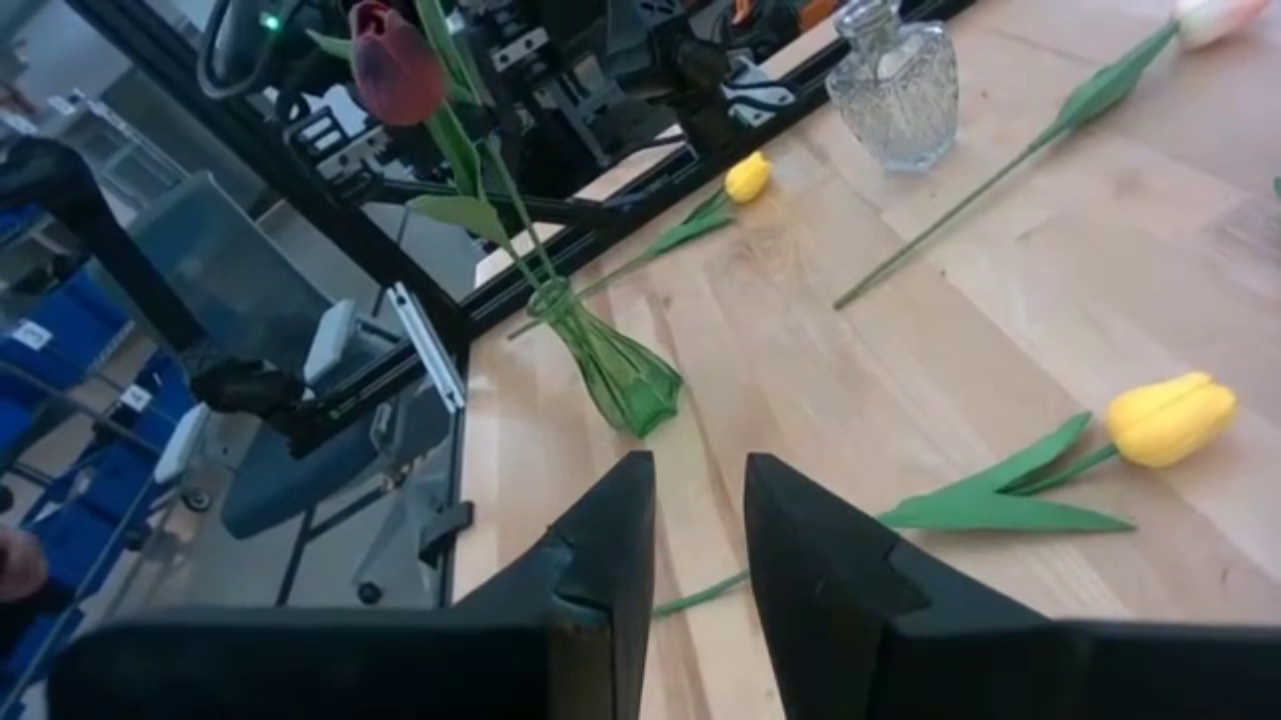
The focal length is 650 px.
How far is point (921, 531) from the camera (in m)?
0.33
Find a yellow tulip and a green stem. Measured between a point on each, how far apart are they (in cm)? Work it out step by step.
Yellow tulip: pixel (1167, 417), depth: about 26.5 cm
Green stem: pixel (1025, 489), depth: about 30.4 cm
Offset across the image: about 5.2 cm
Depth offset = 30.4 - 26.5 = 3.9 cm
Distance = sqrt(offset across the image^2 + depth offset^2) = sqrt(5.2^2 + 3.9^2) = 6.5 cm
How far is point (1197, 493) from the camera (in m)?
0.27
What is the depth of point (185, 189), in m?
1.54
